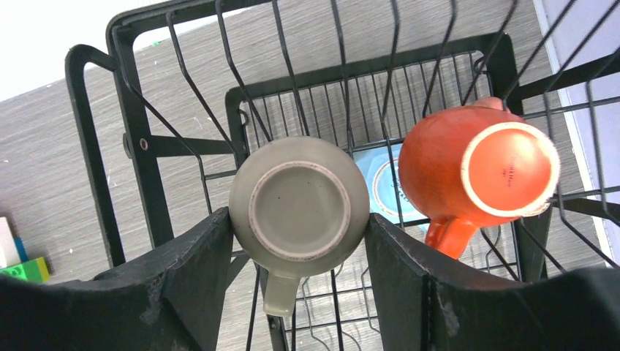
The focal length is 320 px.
Does the cream mug fail to be farther from the camera than the light blue cup near (371, 159)?
Answer:
yes
Pushing the brown-orange cup near (479, 160) away from the cream mug: left or right, camera view?
Answer:
right
A robot ignoring depth compares the image sizes of the light blue cup near (371, 159) and the cream mug. Would it overestimate or underestimate the true size of the light blue cup near (371, 159) relative to the cream mug?
Answer:
underestimate
Moving the brown-orange cup near (479, 160) only sideways to close the gap with the cream mug, does it go left or right?
Answer:
left
